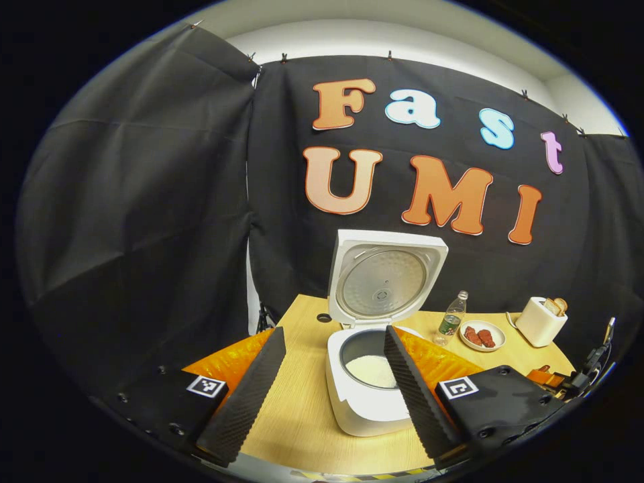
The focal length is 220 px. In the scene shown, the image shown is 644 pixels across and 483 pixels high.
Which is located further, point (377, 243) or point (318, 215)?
point (318, 215)

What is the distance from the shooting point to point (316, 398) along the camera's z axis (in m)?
0.36

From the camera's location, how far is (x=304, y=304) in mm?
815

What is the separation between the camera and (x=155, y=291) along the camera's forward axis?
0.50m

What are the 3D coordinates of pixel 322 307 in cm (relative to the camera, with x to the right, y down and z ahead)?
(-0.1, 29.4, 80.4)

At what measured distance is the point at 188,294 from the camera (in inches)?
25.62

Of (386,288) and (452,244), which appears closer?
(386,288)

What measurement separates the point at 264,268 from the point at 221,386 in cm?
102.3

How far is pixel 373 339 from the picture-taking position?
0.43m

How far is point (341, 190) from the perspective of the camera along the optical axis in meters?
0.84

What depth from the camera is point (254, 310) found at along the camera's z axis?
1146 mm

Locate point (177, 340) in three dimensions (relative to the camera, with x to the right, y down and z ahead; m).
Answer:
(-0.533, 0.403, 0.570)

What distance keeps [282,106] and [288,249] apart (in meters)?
0.80

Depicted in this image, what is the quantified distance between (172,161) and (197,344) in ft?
2.56

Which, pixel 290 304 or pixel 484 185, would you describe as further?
pixel 290 304

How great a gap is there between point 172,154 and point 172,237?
30.3 centimetres

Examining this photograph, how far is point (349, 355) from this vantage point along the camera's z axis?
40.0 centimetres

